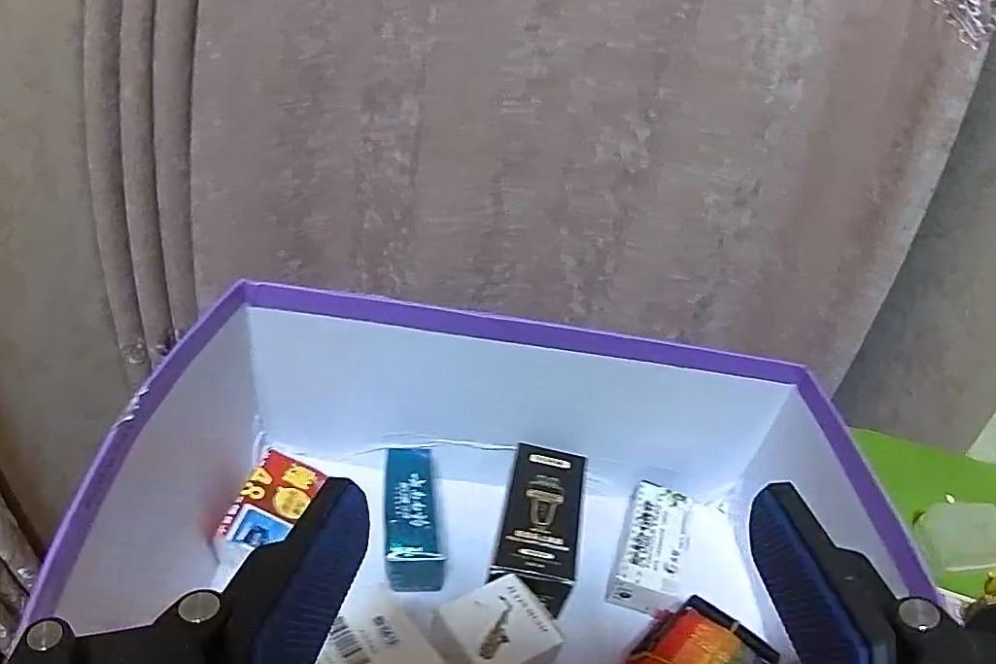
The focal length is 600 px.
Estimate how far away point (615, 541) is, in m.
0.310
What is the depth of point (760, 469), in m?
0.320
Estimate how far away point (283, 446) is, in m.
0.306
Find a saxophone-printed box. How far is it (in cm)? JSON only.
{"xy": [497, 641], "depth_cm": 21.4}
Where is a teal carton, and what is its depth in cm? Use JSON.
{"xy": [414, 517], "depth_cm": 26.7}
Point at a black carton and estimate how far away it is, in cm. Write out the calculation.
Position in the image: (540, 524)
Edge pixels: (501, 520), (578, 536)
Size in pixels = √((578 − 501)² + (536 − 520)²) = 79 px
Physical size ≈ 3.7 cm
Depth = focal length × physical size ÷ size in pixels = 600 × 3.7 ÷ 79 = 28.1 cm
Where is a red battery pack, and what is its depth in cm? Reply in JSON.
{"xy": [271, 505], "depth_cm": 24.9}
